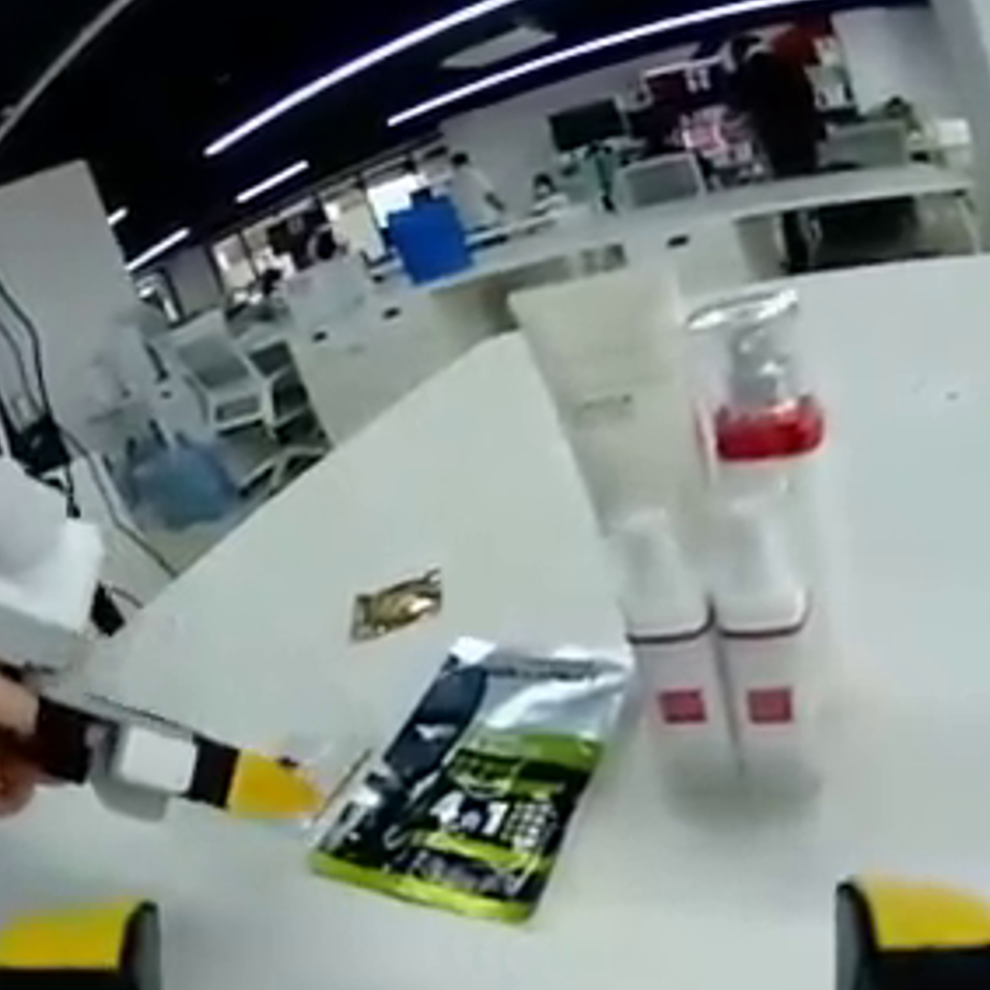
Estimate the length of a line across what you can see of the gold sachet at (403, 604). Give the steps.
Actual span ≈ 6.5 cm
Opposite edges: (352, 621), (441, 592)
Apparent span = √((441 − 352)² + (621 − 592)²) = 94 px
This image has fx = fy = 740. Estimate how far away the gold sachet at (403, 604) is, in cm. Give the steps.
Depth = focal length × actual span / apparent span = 740 × 6.5 / 94 = 51.2 cm
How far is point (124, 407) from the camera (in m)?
3.805
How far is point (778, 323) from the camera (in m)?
0.218
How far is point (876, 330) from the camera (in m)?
0.670
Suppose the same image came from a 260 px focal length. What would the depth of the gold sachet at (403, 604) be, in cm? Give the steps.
Depth = focal length × actual span / apparent span = 260 × 6.5 / 94 = 18.0 cm
